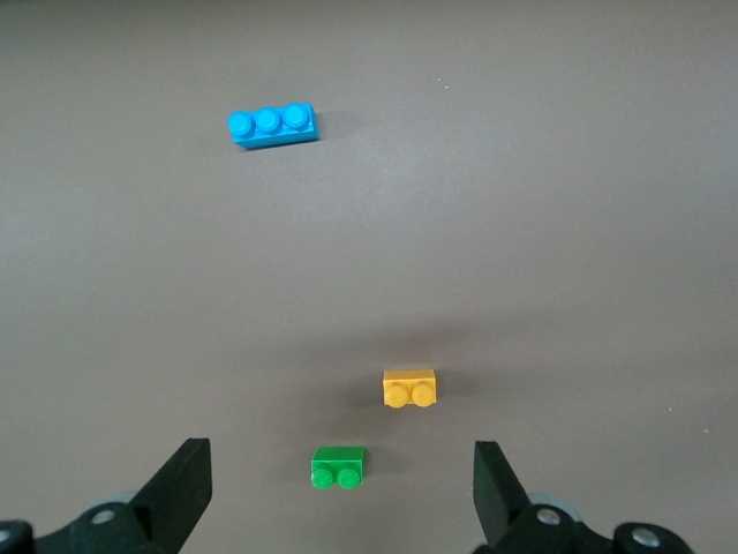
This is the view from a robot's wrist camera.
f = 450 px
### If the image is revealed gradually from the bottom up, which of the yellow block at column 409, row 387 or the blue brick at column 273, row 122 appears first? Answer in JSON.
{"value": "the yellow block"}

### In the camera image, which one lacks the other on its right side: the blue brick at column 273, row 122 or the yellow block at column 409, row 387? Answer in JSON.
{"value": "the yellow block"}

### If this picture were rotated 90 degrees counterclockwise, which of the blue brick at column 273, row 122 or the yellow block at column 409, row 387 would be further left? Answer in JSON.
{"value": "the blue brick"}

### In a left-right flipped copy of this picture, which side would the blue brick at column 273, row 122 be on relative to the yellow block at column 409, row 387, left or right? Answer in JSON.
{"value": "right"}

